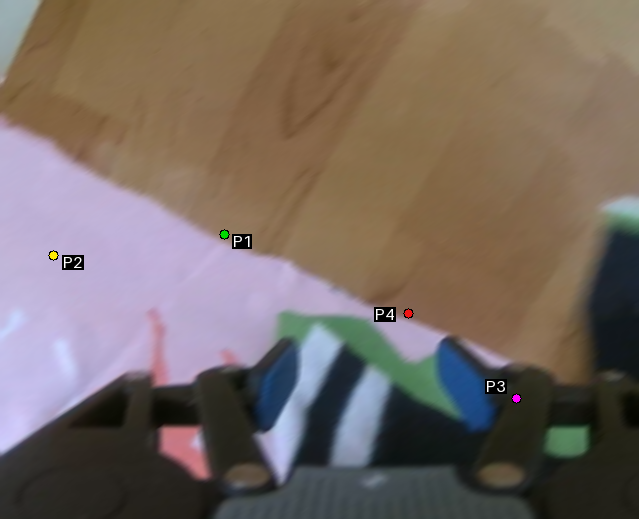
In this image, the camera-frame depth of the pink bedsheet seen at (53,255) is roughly 9 inches.
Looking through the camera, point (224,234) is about 15 inches away.
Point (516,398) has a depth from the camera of 3 inches.
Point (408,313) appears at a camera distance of 17 inches.
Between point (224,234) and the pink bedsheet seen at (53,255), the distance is 7 inches.
